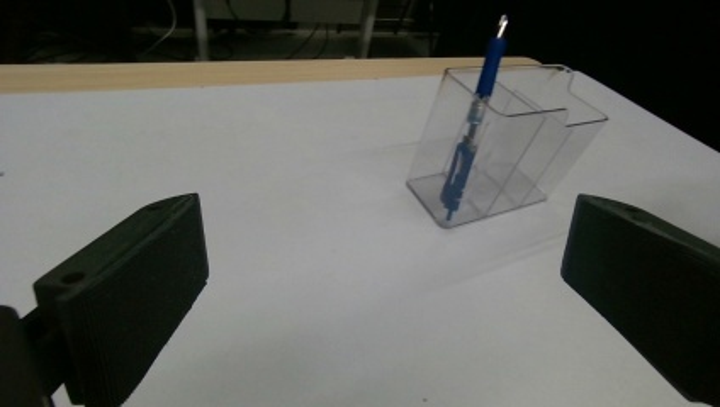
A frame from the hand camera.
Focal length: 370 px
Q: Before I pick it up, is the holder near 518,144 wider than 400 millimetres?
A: No
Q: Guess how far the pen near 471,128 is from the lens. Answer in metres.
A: 0.237
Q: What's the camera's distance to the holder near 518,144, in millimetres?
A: 243
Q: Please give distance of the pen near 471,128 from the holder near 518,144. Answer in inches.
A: 1.4
